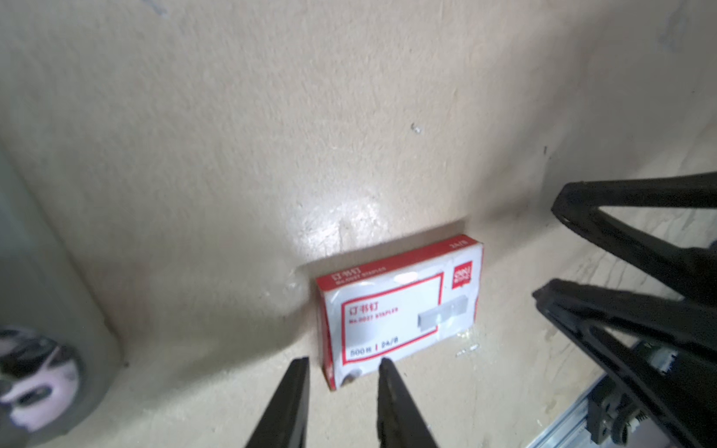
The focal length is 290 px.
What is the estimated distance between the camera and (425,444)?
0.209 ft

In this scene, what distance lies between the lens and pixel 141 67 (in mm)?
62

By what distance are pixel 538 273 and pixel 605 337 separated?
0.068 metres

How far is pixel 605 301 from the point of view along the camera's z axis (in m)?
0.096

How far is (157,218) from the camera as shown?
7.4 centimetres

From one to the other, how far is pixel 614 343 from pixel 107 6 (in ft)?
0.551

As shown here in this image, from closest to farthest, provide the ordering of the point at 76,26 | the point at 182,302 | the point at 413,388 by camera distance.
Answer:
1. the point at 76,26
2. the point at 182,302
3. the point at 413,388

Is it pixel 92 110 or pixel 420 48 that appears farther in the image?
pixel 420 48

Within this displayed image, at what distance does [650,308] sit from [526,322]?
9.8 cm

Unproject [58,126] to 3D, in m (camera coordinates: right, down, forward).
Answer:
(-0.066, -0.020, 0.059)

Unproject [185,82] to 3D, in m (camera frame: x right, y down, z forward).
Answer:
(-0.042, -0.032, 0.067)

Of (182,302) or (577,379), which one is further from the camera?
(577,379)

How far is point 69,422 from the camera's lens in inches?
2.84

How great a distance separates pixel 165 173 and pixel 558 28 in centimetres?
15.2

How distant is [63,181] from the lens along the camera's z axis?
0.204 feet

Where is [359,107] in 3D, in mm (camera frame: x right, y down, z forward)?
(0, -34, 90)

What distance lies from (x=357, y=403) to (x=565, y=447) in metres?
0.262

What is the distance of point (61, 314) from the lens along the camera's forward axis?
64 mm

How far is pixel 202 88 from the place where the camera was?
2.71 inches

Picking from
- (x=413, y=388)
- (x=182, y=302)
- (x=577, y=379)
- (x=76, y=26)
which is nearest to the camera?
(x=76, y=26)

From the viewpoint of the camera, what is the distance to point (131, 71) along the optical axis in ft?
0.202

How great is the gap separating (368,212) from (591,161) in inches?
5.33

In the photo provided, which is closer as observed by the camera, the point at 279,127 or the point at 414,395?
the point at 279,127
